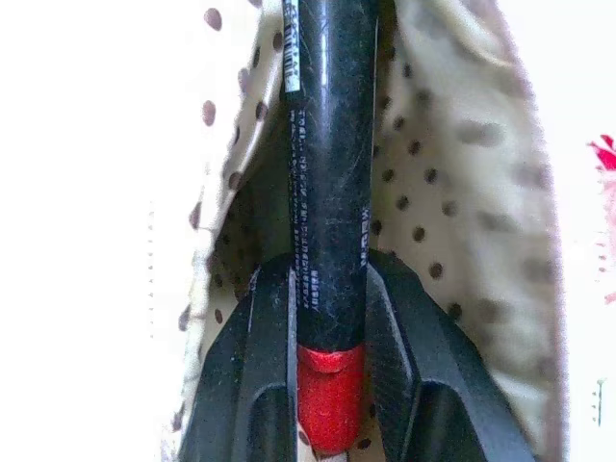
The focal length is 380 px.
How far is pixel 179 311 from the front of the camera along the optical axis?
2.77 inches

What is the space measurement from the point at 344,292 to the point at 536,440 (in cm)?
4.2

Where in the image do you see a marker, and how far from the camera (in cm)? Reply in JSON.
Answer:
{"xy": [332, 172], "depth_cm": 7.7}

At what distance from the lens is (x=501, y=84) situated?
0.201 ft

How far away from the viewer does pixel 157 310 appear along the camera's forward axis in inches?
2.71

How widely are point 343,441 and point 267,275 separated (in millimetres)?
54

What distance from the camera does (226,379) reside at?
0.061 meters

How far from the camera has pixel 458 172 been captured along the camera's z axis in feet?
0.247

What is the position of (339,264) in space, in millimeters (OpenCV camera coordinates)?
(8, 7, 81)

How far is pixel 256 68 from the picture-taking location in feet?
0.239

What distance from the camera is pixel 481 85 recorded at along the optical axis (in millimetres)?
65

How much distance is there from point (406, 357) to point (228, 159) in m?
0.050

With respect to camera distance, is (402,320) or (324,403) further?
(324,403)

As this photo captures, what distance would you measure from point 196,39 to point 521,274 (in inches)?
2.82

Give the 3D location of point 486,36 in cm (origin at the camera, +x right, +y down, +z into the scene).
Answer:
(3.0, -3.2, 6.2)

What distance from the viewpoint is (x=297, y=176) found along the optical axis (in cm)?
7.9
